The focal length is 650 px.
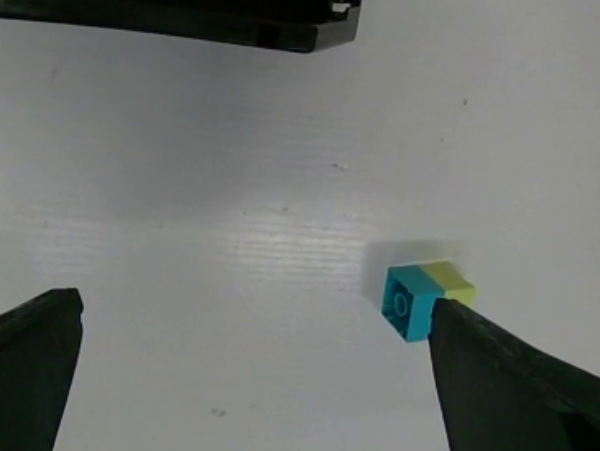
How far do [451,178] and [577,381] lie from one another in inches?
10.95

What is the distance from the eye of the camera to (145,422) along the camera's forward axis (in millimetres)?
361

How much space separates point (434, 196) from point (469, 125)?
0.043m

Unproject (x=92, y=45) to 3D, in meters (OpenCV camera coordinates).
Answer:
(-0.088, -0.076, 0.270)

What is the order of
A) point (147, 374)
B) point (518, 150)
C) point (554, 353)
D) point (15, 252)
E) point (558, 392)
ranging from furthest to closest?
point (554, 353), point (518, 150), point (147, 374), point (15, 252), point (558, 392)

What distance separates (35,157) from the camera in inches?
11.04

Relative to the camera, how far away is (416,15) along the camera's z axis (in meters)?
0.316

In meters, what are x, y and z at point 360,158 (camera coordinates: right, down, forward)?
(0.031, -0.035, 0.339)

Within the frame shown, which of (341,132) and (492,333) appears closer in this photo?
(492,333)

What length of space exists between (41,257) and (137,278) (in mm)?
47

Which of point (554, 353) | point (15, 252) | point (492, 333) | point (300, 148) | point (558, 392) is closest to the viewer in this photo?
point (558, 392)

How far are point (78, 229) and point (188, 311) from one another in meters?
0.074

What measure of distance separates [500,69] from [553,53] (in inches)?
1.30

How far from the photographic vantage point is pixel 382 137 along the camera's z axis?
1.107ft

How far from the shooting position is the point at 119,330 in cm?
33.1

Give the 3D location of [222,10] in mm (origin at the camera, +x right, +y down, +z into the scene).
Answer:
(-26, -71, 213)

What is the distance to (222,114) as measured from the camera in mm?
302

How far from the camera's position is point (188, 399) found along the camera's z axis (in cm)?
36.5

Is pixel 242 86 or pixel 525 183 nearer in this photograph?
pixel 242 86

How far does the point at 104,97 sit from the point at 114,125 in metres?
0.013

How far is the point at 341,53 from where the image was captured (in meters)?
0.311

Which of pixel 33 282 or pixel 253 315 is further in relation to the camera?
pixel 253 315

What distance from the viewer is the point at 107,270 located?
1.034 feet
